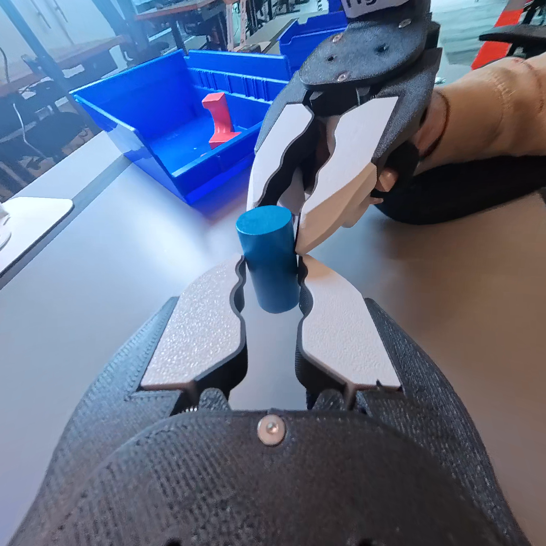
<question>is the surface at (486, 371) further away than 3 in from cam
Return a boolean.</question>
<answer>true</answer>
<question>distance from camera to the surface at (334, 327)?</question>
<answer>8.0 cm, roughly.</answer>
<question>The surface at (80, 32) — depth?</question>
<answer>The depth is 371.3 cm.</answer>
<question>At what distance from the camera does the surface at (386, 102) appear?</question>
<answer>11.9 cm or so.</answer>
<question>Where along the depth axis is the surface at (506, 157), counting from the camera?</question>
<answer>The surface at (506, 157) sits about 23.5 cm away.</answer>
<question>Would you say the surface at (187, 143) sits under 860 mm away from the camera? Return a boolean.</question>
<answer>true</answer>
